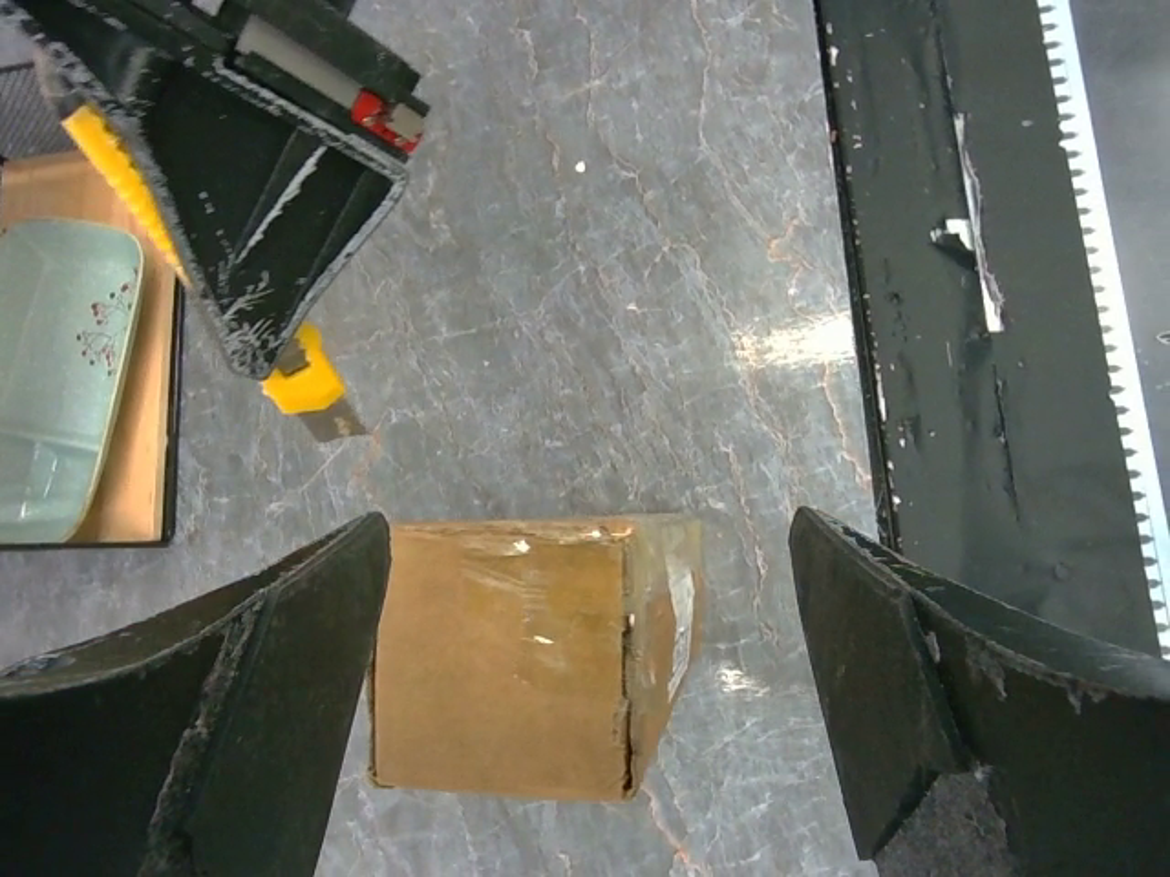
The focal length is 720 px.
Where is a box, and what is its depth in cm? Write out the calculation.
Location: (538, 640)
Edges: (537, 523), (537, 795)
Size in pixels = 795 − 523 = 272 px
True size ≈ 6.9 cm
Distance from the camera = focal length × true size ÷ size in pixels = 720 × 6.9 ÷ 272 = 18.3 cm
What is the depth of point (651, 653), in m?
0.201
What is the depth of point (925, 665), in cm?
8.9
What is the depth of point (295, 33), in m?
0.158
